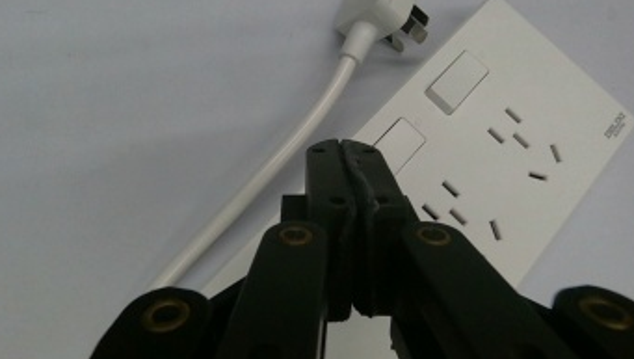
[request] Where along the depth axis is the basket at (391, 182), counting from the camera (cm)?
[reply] no basket in view
[request] Point to the strip.
[reply] (515, 134)
